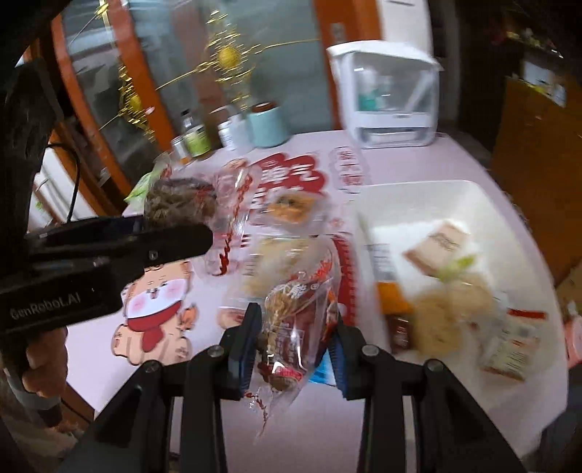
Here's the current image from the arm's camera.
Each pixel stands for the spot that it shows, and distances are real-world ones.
The estimated distance from the point at (458,135) to the point at (147,181) is 3200 mm.
The estimated distance from the point at (224,432) to the point at (202,91) is 883 mm.
The estimated distance from the point at (371,166) to the point at (482,275) is 347 mm.
From the viewpoint of this photo, the point at (371,166) is 475 mm away.
Of the point at (202,91) and the point at (458,135), the camera is farther from the point at (458,135).
The estimated depth of the point at (147,181) from the camera is 574 mm.
The picture puts the point at (224,432) at a depth of 198 mm.
From the viewpoint of this photo, the point at (172,284) is 361 mm away.
